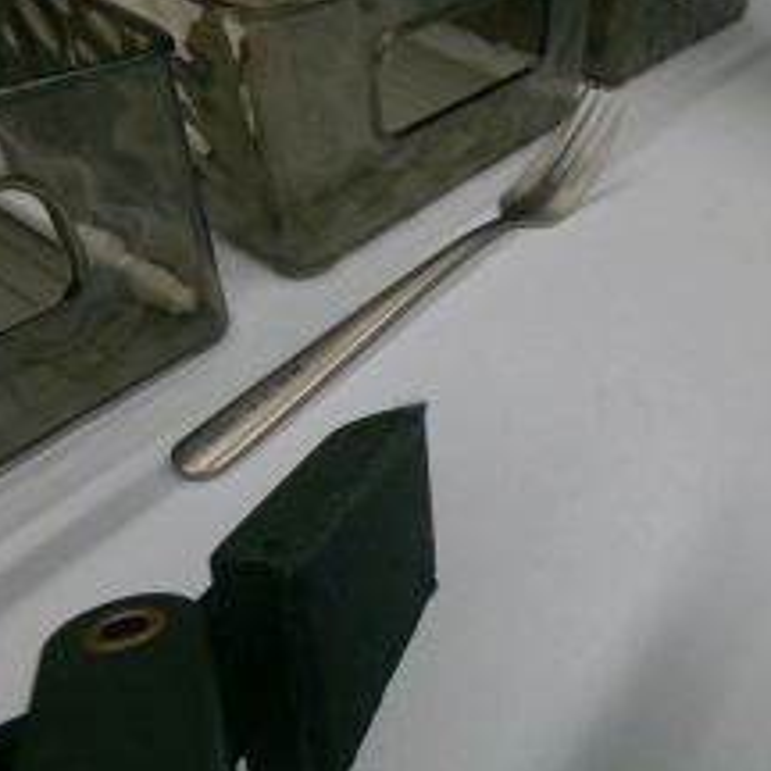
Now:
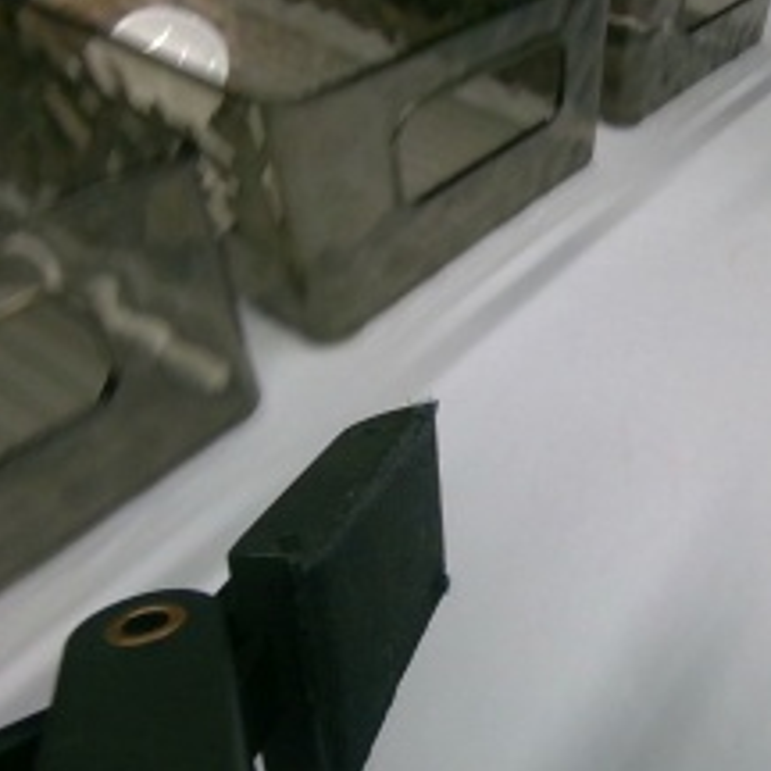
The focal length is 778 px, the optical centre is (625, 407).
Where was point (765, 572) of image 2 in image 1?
[736, 509]
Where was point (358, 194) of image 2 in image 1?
[336, 120]
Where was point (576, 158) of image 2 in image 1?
[557, 114]
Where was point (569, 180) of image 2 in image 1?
[549, 134]
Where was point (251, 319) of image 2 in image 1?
[222, 244]
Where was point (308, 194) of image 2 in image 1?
[285, 114]
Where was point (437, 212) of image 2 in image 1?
[415, 150]
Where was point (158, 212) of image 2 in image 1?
[128, 109]
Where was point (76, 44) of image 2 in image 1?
out of view
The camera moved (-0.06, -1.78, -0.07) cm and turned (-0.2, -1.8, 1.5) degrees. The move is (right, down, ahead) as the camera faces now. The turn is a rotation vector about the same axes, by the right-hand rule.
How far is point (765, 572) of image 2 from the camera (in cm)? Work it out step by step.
In image 1: (736, 509)
Lens distortion: small
Corrected for the turn = (736, 509) rotated by (0.2, 1.8, -1.5) degrees = (764, 503)
Parallax in y = 503 - 572 = -69 px
Pixels from centre = 503 - 407 = 96 px
Depth = (focal length * move down - pixels from centre * move ahead) / parallax = (778 * (-1.78) - 96 * (-0.07)) / (-69) = (-1384.84 - (-6.72)) / (-69) = -1378.12 / (-69) = 20.0 cm
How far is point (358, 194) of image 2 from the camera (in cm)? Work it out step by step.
In image 1: (336, 120)
Lens distortion: small
Corrected for the turn = (336, 120) rotated by (0.2, 1.8, -1.5) degrees = (356, 127)
Parallax in y = 127 - 194 = -67 px
Pixels from centre = 127 - 407 = -280 px
Depth = (focal length * move down - pixels from centre * move ahead) / parallax = (778 * (-1.78) - (-280) * (-0.07)) / (-67) = (-1384.84 - 19.6) / (-67) = -1404.44 / (-67) = 21.0 cm
